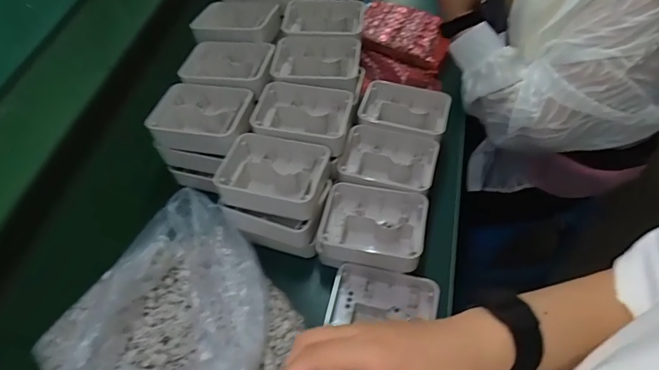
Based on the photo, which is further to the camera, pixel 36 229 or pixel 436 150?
pixel 36 229

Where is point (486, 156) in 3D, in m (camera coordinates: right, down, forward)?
(0.309, -0.056, 0.847)

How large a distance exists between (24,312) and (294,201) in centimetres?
99.3

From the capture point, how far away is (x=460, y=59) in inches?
27.03

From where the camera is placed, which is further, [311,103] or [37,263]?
[37,263]

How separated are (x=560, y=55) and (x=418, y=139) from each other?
22.7 cm

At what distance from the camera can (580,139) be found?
648 mm

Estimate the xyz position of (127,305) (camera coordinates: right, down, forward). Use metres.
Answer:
(-0.250, 0.149, 0.532)

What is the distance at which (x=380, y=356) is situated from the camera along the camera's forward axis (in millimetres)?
259

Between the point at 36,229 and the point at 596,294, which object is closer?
the point at 596,294

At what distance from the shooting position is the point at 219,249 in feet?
1.75

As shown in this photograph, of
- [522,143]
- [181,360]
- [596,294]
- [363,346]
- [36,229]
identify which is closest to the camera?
[363,346]

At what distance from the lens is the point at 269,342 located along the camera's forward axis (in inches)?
19.62

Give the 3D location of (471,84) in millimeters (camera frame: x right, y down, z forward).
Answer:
(224, -158, 677)

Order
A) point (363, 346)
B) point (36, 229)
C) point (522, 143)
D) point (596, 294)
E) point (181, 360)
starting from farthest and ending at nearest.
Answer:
point (36, 229) → point (522, 143) → point (181, 360) → point (596, 294) → point (363, 346)

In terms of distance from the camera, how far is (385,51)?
2.633 ft

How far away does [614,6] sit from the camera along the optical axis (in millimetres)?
543

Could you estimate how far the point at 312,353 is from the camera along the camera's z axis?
0.860 ft

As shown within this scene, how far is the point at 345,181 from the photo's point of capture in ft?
1.93

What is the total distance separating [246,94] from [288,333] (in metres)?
0.33

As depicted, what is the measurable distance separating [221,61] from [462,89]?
39.3cm

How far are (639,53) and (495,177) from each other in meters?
0.36

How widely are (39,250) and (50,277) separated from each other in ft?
0.26
